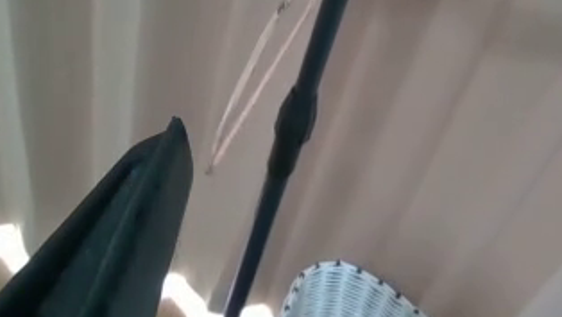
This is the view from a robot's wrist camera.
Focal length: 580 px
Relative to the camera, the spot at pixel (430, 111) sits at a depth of 0.833 meters.
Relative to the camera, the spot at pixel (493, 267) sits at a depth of 1.013 meters.
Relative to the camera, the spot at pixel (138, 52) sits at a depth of 0.868 meters.
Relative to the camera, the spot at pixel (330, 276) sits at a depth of 0.847 meters.
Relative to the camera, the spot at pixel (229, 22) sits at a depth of 0.807 meters.
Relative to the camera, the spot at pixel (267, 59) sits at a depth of 0.837 meters.
